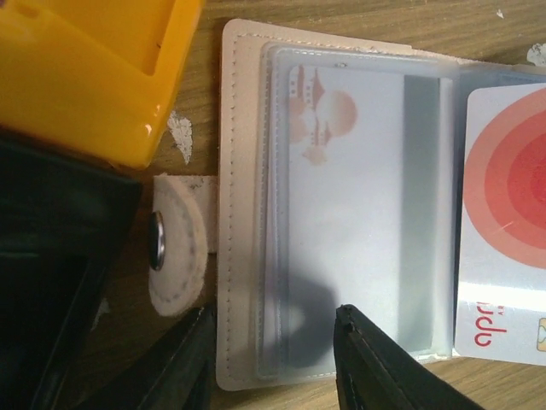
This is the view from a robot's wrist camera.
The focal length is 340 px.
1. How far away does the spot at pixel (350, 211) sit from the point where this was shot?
~10.4 centimeters.
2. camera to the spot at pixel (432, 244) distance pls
~11.1 centimeters.
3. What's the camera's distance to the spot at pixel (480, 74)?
~11.5 centimeters.
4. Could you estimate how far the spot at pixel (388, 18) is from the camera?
~10.6 centimeters.
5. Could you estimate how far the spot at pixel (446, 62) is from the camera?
~11.2 centimeters.
